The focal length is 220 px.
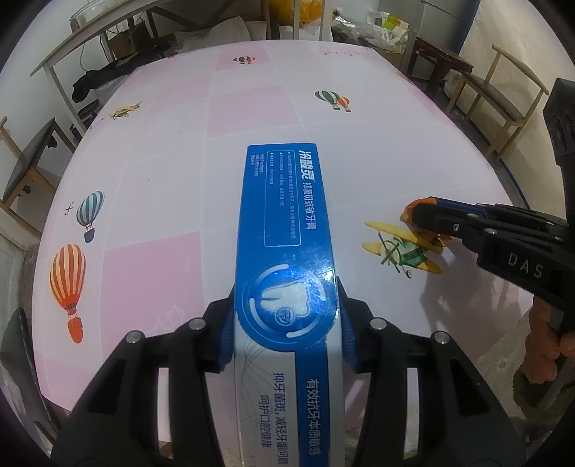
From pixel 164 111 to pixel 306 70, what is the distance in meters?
0.215

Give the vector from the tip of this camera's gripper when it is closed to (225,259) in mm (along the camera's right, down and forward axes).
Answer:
(-40, -15, 7)

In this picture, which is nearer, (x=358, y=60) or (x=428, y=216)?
(x=428, y=216)

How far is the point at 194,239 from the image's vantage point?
0.144m

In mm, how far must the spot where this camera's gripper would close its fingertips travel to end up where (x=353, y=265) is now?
44

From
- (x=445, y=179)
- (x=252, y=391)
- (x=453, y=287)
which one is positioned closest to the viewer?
(x=252, y=391)

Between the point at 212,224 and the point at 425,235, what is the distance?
0.159 meters

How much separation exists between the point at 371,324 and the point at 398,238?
8.9 cm

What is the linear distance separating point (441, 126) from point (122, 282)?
0.389 meters

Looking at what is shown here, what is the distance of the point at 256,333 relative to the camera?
0.285 ft

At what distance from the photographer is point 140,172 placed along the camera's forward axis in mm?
176

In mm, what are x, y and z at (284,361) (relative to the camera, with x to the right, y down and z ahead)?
(-2, 56, 80)

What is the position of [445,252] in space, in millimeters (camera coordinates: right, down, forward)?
(122, 18, 140)

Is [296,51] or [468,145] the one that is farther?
[296,51]

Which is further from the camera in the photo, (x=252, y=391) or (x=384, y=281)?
(x=384, y=281)

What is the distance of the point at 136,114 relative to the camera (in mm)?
233

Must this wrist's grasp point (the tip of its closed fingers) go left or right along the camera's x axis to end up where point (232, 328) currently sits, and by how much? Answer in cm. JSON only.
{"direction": "left", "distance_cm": 2.4}

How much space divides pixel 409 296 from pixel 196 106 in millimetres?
294

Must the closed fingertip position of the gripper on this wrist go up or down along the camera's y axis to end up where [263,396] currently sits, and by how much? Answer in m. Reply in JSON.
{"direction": "down", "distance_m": 0.035}

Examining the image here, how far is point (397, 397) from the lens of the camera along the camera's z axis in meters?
0.042

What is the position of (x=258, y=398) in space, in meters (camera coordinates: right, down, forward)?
(-0.013, 0.071, 0.071)

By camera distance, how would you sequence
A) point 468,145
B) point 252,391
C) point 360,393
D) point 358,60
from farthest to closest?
point 358,60, point 468,145, point 360,393, point 252,391

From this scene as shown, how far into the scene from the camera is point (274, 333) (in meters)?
0.087

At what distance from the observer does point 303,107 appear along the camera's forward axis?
0.220 m

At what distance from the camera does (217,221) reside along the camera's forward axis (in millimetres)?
151

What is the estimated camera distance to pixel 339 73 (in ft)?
0.903

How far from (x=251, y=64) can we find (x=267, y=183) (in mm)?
303
